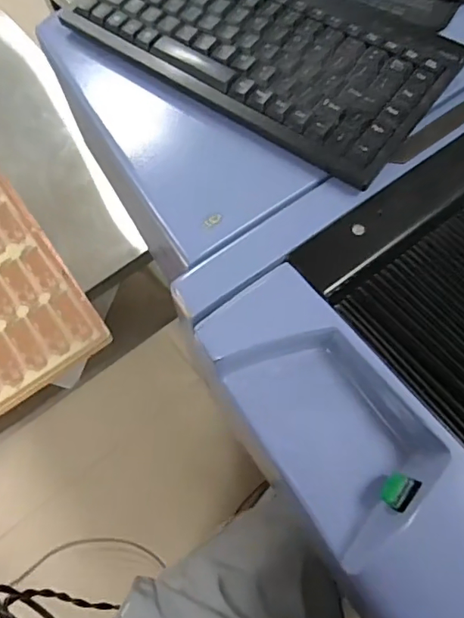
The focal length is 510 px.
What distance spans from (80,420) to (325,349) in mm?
1048

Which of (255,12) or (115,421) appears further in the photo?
(115,421)

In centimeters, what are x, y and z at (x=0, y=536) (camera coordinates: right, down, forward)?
(-50.6, 49.6, 116.8)

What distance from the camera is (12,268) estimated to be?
26.30 inches

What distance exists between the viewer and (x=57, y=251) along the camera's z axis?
2.204 ft

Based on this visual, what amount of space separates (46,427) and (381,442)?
1082 mm

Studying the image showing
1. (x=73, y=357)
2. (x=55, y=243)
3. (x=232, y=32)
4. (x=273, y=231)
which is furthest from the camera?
(x=55, y=243)

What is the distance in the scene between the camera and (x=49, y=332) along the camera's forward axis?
62.6cm

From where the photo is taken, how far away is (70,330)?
0.622 m

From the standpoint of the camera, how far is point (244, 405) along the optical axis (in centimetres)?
32.2

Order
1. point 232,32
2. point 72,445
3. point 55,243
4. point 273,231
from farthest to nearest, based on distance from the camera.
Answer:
point 72,445, point 55,243, point 232,32, point 273,231

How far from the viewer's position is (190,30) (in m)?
0.391

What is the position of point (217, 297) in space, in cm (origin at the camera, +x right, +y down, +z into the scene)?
(-0.9, -0.7, 32.3)

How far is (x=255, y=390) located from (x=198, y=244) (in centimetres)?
10.2

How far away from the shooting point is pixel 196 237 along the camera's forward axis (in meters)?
0.343

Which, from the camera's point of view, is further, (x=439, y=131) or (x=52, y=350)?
(x=52, y=350)

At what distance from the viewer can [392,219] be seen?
0.336m

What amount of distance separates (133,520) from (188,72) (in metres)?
1.085

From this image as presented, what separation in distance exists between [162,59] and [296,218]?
171 mm

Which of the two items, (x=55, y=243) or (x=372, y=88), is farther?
(x=55, y=243)

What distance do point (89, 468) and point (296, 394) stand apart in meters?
1.040

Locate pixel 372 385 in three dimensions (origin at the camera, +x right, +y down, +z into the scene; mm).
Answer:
(86, 46, 313)

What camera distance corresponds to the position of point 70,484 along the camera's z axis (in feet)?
4.020
